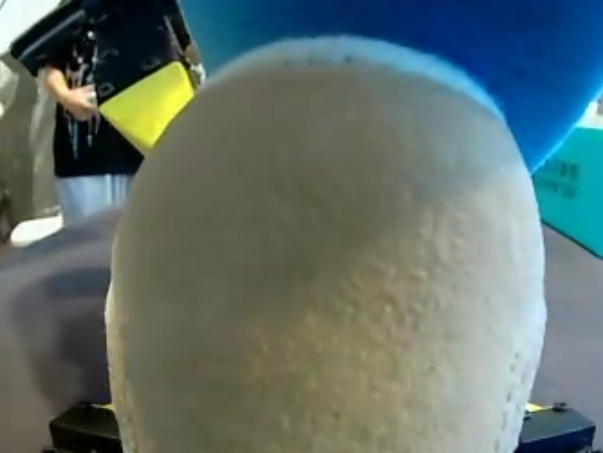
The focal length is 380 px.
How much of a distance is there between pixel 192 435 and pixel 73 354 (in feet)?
0.583

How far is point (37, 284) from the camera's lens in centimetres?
25.9

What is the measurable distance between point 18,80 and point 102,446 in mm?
3113

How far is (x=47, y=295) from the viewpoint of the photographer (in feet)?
0.794

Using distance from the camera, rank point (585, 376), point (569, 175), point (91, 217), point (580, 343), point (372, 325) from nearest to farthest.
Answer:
1. point (372, 325)
2. point (585, 376)
3. point (580, 343)
4. point (569, 175)
5. point (91, 217)

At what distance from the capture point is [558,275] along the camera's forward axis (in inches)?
11.08

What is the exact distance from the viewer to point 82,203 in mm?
1025

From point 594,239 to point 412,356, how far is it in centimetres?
42.5

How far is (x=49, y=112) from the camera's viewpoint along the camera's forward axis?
219.6 centimetres

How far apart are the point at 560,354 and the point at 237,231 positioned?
213 millimetres

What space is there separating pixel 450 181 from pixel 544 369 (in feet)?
0.586

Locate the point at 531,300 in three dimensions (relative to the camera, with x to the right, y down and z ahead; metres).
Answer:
(0.036, 0.011, 0.051)

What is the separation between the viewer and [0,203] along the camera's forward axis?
7.270ft

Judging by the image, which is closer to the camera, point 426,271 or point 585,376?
point 426,271

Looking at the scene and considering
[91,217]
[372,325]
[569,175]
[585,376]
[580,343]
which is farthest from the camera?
[91,217]

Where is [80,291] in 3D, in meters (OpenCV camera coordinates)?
(-0.170, 0.047, 0.252)

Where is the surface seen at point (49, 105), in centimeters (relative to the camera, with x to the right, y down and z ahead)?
(-180.3, -88.0, 218.7)

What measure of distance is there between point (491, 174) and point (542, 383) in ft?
0.538

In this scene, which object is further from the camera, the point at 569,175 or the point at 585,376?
the point at 569,175

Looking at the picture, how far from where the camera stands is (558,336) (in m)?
0.191

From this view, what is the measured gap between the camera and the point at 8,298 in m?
0.231

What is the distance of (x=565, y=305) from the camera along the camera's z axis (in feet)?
0.749

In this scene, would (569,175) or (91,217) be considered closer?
(569,175)
